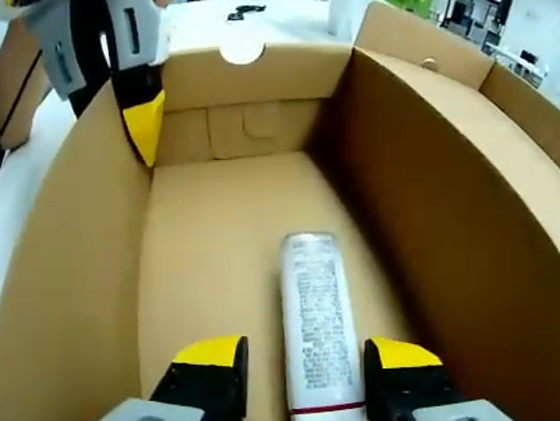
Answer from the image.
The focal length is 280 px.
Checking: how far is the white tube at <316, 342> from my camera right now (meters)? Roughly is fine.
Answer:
0.10 m.
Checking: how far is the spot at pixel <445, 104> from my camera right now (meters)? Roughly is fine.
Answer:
0.12 m.
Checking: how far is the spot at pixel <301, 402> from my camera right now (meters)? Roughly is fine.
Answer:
0.08 m.
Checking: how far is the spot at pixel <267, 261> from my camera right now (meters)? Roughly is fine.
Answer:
0.16 m.
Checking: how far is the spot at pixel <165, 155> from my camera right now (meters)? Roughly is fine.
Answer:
0.20 m.
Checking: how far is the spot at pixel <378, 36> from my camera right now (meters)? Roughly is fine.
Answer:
0.17 m.
